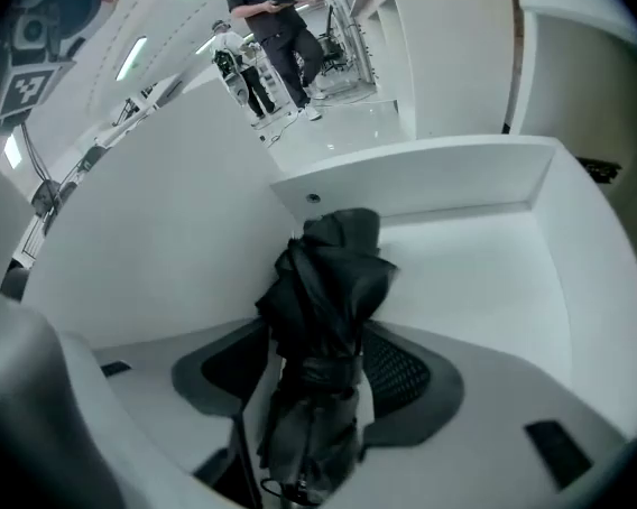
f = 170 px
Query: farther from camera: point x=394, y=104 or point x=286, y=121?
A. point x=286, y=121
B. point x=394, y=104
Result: A
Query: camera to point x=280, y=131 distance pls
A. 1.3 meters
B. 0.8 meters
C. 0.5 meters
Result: A
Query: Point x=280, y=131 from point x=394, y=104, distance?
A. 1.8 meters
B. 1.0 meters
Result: B
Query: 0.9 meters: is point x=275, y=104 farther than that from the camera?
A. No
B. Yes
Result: B
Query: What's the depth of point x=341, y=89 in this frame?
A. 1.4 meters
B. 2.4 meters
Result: A
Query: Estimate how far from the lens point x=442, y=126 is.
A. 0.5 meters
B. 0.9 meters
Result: A
